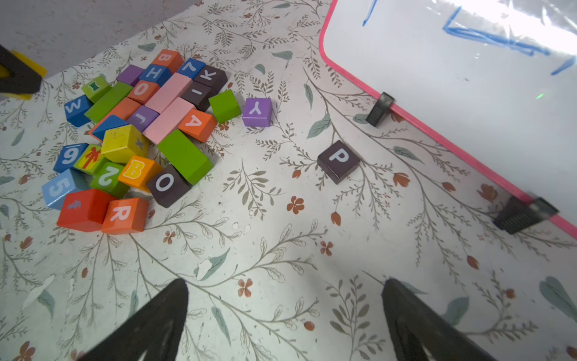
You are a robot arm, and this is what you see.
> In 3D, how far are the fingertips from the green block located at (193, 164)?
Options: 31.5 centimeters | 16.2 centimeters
16.2 centimeters
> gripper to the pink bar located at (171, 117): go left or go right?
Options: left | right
left
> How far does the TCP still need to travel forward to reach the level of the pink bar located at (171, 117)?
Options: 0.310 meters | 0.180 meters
0.180 meters
